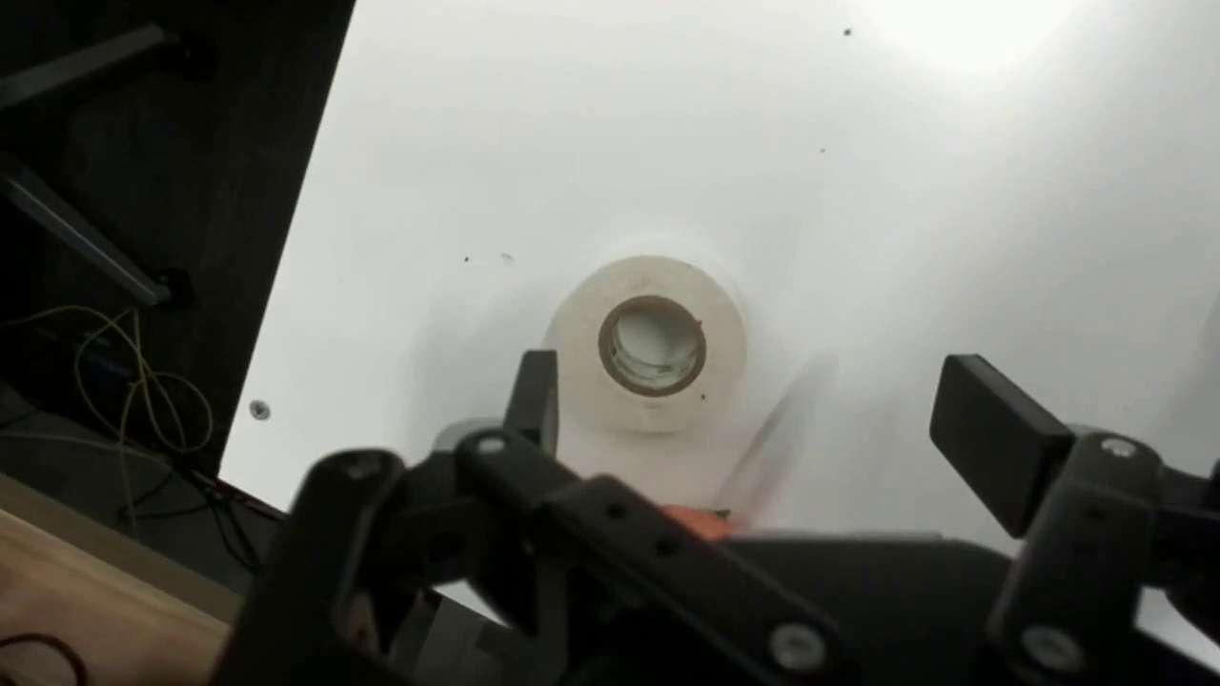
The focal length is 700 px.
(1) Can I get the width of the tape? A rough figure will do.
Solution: approximately 2in
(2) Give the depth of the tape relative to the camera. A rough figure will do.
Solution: approximately 9in
